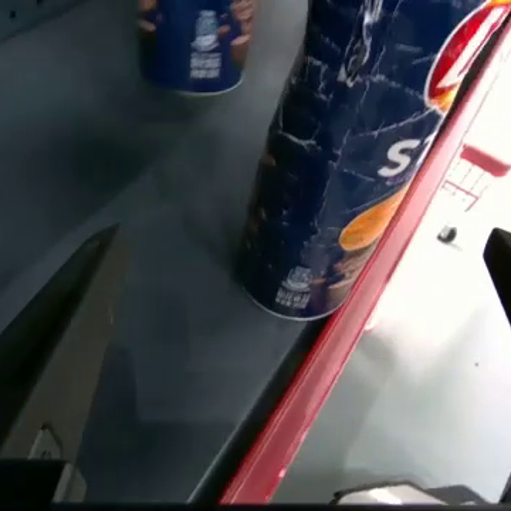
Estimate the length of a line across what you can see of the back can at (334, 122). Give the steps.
Real size ≈ 5.7 cm
Edges: (284, 94), (416, 170)
Size in pixels = √((416 − 284)² + (170 − 94)²) = 152 px
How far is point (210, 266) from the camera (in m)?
0.259
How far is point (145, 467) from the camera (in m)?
0.198
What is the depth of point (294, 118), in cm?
17.3
